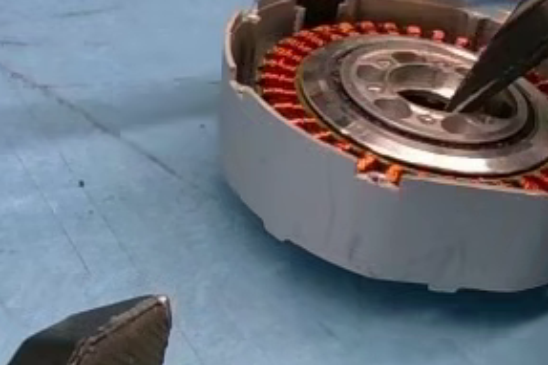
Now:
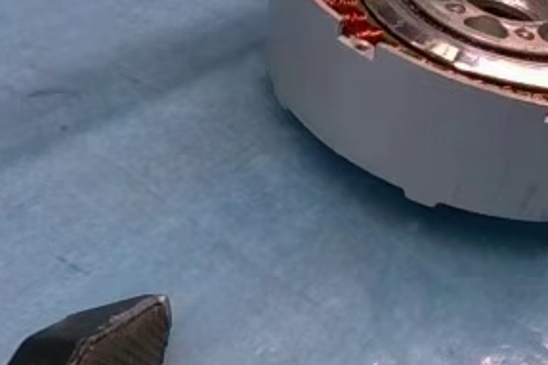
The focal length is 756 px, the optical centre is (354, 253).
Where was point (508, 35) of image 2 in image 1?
moved
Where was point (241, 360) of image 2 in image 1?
out of view
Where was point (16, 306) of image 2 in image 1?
[283, 354]
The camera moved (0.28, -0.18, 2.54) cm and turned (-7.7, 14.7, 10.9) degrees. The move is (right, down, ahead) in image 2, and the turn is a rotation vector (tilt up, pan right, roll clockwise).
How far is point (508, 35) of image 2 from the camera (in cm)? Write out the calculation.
Same point in image 1: it moved, so can't triangulate
Depth by eye ≈ 13.9 cm
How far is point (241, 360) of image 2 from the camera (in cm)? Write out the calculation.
Same point in image 1: out of view, so can't triangulate
Depth by eye ≈ 11.1 cm
